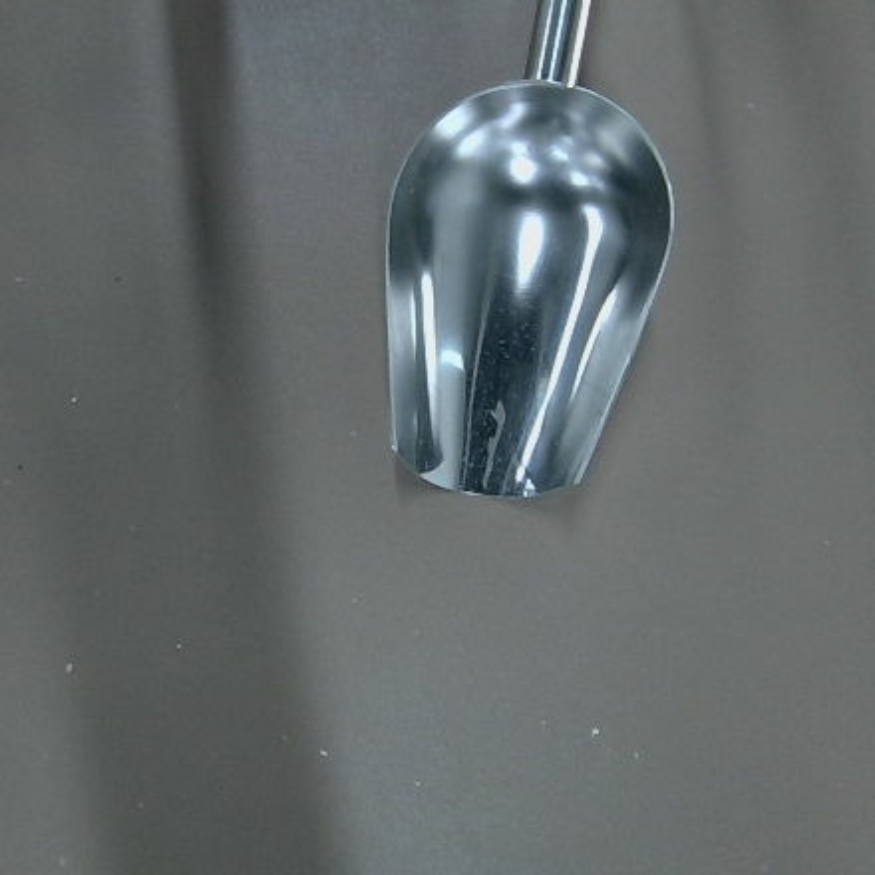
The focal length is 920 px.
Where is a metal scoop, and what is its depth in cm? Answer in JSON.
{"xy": [533, 197], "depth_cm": 32.2}
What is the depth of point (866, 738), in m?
0.347
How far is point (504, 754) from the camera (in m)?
0.350
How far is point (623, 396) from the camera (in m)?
0.355
